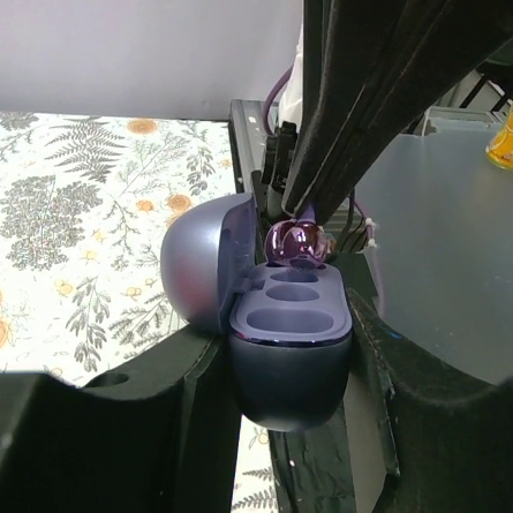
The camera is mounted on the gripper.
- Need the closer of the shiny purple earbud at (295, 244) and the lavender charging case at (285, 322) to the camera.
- The lavender charging case is the nearer one.
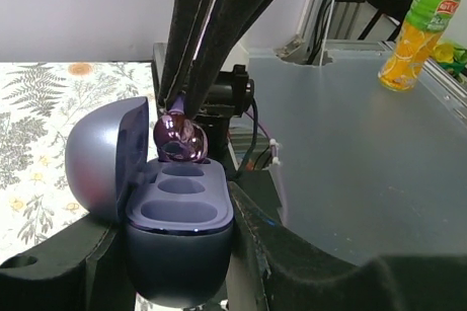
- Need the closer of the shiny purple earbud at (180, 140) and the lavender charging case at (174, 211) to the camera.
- The lavender charging case is the nearer one.
